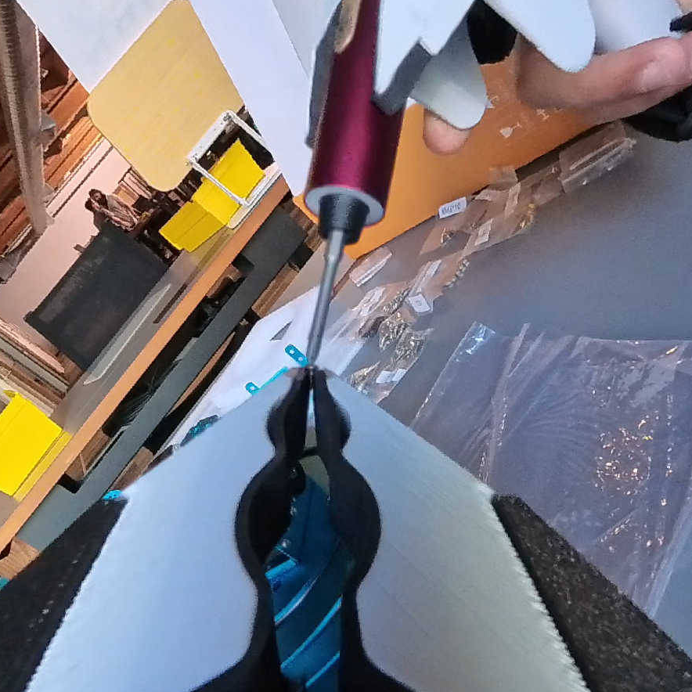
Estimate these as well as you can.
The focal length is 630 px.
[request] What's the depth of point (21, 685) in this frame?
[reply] About 61 millimetres.
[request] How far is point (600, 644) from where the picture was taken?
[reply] Around 70 millimetres.
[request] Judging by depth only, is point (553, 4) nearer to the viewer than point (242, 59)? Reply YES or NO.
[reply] YES
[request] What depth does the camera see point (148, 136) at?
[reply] I'd estimate 1364 millimetres.
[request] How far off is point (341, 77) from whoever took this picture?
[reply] Depth: 159 millimetres.
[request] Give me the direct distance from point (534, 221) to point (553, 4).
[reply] About 258 millimetres apart.
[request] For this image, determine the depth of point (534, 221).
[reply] About 429 millimetres.
